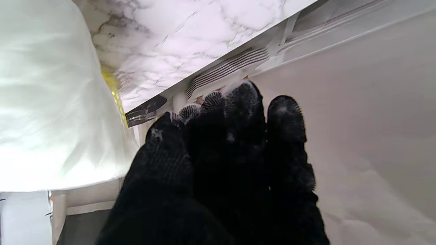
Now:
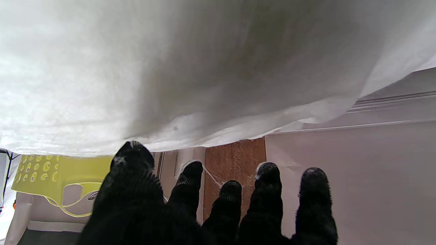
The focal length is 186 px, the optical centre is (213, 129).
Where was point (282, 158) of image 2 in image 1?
[268, 96]
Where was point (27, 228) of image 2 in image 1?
[67, 214]
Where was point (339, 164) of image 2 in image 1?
[324, 86]
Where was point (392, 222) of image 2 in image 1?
[384, 128]
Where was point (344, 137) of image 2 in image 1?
[326, 58]
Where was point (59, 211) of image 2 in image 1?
[89, 194]
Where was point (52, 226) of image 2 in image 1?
[86, 208]
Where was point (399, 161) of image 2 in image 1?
[385, 66]
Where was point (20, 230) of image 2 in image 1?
[61, 217]
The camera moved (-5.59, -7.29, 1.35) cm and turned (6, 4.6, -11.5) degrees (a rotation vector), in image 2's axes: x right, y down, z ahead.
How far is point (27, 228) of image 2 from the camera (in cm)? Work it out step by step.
Same point in image 1: (67, 214)
Lens distortion: too large to triangulate
Depth by eye ≈ 70.7 cm
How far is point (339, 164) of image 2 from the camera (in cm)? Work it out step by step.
Same point in image 1: (324, 86)
Lens distortion: small
Corrected for the turn = (324, 86) rotated by (-6, -4.6, 11.5) degrees = (308, 128)
Disparity in y = 128 - 164 = -36 px
Pixels from centre = 128 - 129 = -1 px
Depth = (focal length × move down - pixels from centre × move ahead) / disparity = (186 × (-7.29) - (-1) × 1.35) / (-36) = (-1355.94 - (-1.35)) / (-36) = -1354.59 / (-36) = 37.6 cm
